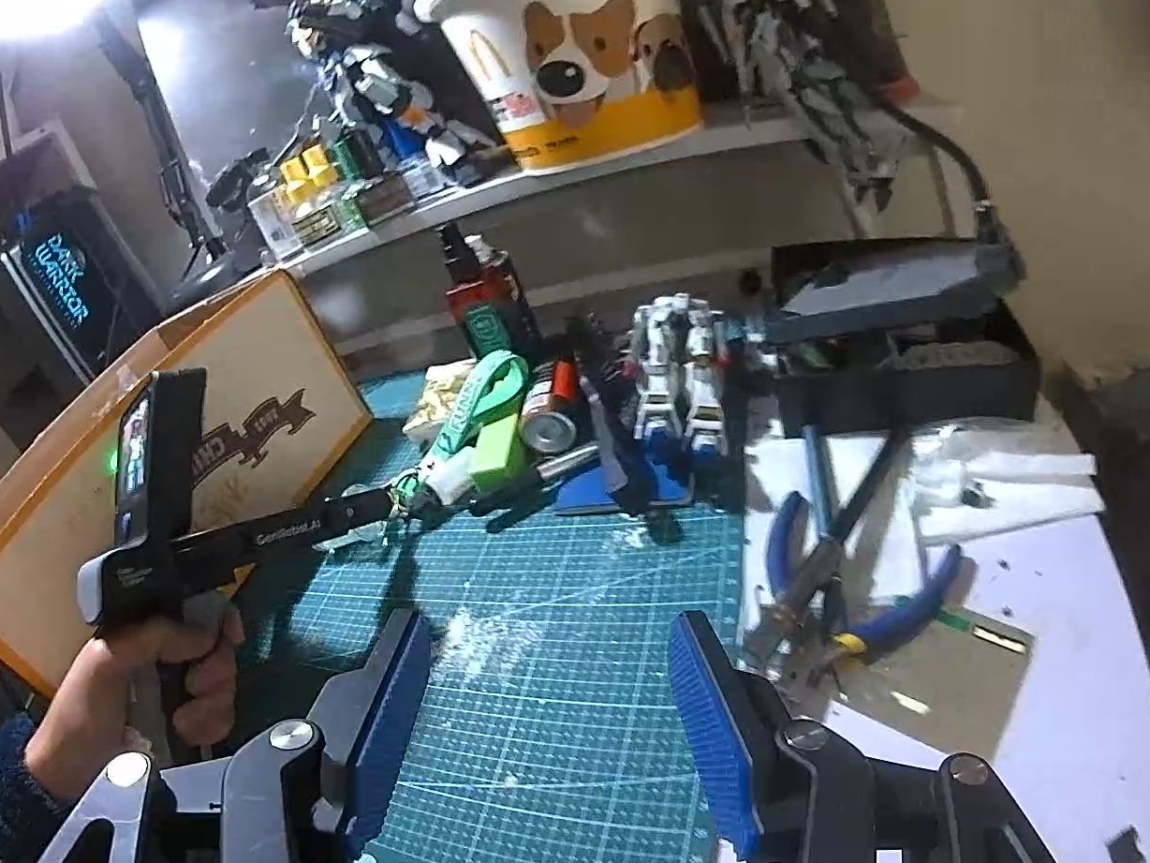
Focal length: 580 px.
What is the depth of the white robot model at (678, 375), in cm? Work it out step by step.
Actual span ≈ 4.5 cm
Edge pixels: (639, 376), (721, 374)
Apparent span = sqrt((721 - 639)^2 + (376 - 374)^2) = 82 px
Depth = focal length * actual span / apparent span = 580 * 4.5 / 82 = 31.8 cm
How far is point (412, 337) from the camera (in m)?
0.553
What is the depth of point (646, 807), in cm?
18.1
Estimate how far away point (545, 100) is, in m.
0.283
